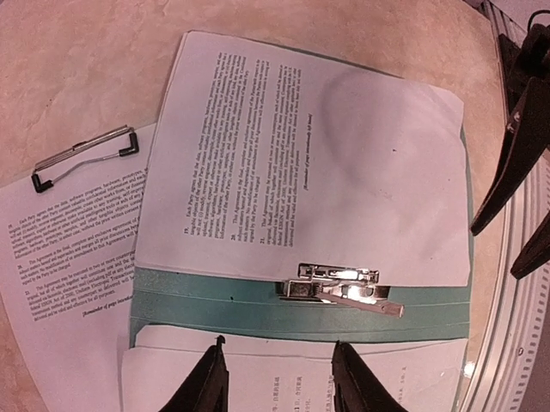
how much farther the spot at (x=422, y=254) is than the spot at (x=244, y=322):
4.0 cm
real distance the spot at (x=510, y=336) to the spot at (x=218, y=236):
34.4 cm
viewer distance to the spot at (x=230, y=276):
21.5 cm
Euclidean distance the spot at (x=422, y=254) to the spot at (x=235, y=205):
17.0 cm
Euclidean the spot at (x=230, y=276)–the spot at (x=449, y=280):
20.3 cm
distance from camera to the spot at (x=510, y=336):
25.7 cm
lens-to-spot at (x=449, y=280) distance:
25.1 cm
